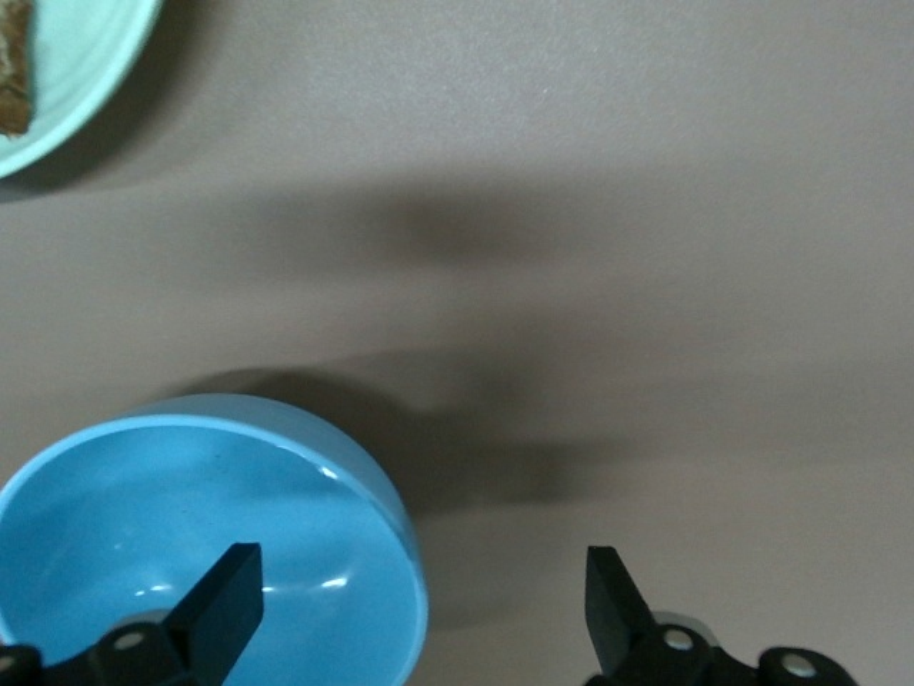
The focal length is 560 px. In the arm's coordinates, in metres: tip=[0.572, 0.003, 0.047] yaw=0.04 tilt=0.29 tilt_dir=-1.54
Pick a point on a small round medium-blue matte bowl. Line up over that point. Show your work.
Small round medium-blue matte bowl: at (214, 536)
Going straight down, the gripper lands at: (426, 555)
Gap right in the image: about -0.085 m
Gap up in the image: about -0.025 m (measured in the arm's xy plane; from this camera angle, the point appears above the landing spot)
Image right, in the arm's axes = (cos(yaw), sin(yaw)) = (cos(0.04), sin(0.04)) = (0.999, 0.040)
Image up, in the arm's axes = (-sin(yaw), cos(yaw)) = (-0.040, 0.999)
Move = gap right * image right + gap up * image up = -0.085 * (0.999, 0.040) + (-0.025) * (-0.040, 0.999) = (-0.084, -0.028) m
Target = tip + move = (0.572, 0.003) + (-0.084, -0.028) = (0.488, -0.025) m
Distance to move = sqrt((-0.084)^2 + (-0.028)^2) = 0.089 m
Already lined up (within 0.02 m)? 0.089 >= 0.02, so no
